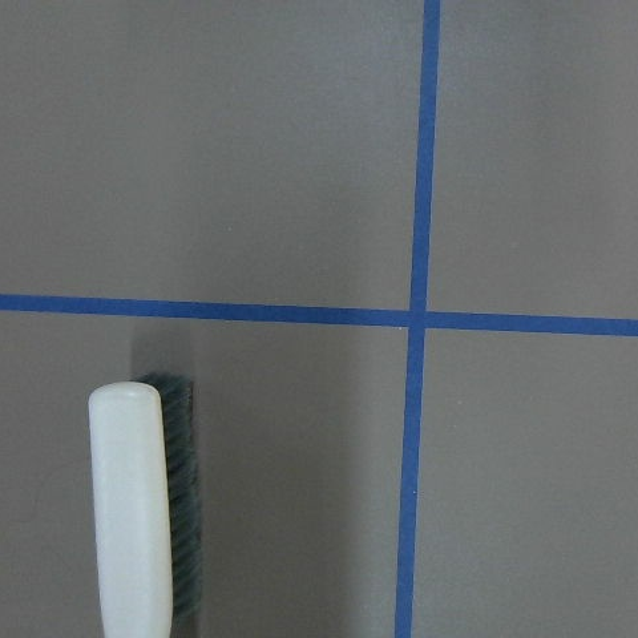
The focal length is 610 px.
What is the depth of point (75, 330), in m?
0.375
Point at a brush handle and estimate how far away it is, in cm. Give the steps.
Location: (126, 422)
Edge pixels: (94, 512), (167, 508)
Size in the image = √((167 - 94)² + (512 - 508)²) = 73 px
Actual size ≈ 3.7 cm
Distance from the camera = focal length · actual size / size in the image = 610 · 3.7 / 73 = 30.9 cm
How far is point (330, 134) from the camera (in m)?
0.369
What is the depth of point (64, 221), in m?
0.375
